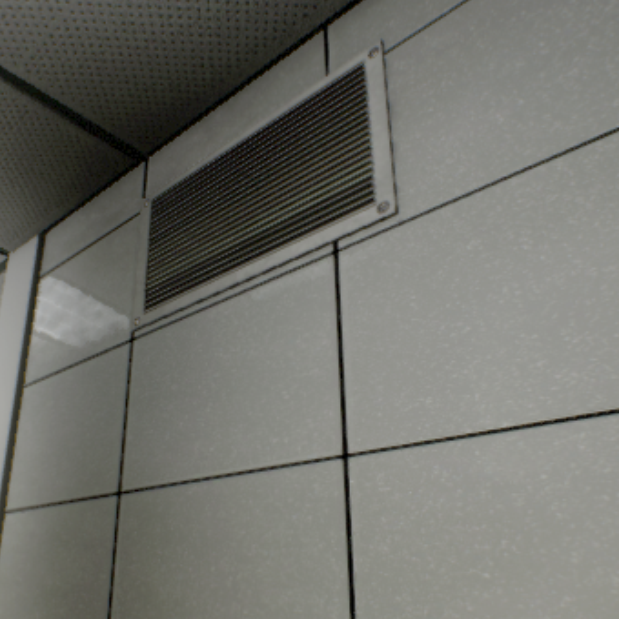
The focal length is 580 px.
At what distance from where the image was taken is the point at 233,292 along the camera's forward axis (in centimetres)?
160

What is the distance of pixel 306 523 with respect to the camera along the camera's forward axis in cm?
120

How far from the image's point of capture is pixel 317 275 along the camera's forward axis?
4.65 ft

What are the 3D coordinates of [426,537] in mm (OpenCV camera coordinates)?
(211, 417, 1025)

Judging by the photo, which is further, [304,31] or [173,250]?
[173,250]

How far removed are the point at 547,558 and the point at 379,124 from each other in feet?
3.26

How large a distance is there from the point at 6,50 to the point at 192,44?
53 centimetres

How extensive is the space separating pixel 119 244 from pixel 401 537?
150 centimetres

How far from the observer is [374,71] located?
1.49m

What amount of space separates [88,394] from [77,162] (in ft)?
2.78

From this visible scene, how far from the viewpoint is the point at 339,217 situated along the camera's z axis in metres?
1.40

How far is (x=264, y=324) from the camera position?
4.86 feet

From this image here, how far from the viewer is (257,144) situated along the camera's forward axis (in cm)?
171

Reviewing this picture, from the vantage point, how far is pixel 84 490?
1767 millimetres

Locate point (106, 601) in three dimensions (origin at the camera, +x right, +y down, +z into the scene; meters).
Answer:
(-0.57, 0.82, 1.53)

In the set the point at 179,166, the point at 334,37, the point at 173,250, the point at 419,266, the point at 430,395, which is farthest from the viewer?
the point at 179,166

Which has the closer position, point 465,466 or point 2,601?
point 465,466

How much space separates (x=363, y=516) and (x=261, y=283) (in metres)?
0.68

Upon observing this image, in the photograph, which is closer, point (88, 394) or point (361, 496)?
point (361, 496)

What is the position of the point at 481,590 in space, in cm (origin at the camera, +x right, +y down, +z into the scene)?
(28, 47, 94)

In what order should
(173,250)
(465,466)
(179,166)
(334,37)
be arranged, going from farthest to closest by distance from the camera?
(179,166) → (173,250) → (334,37) → (465,466)

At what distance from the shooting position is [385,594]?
1037 millimetres

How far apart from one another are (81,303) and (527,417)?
1709mm
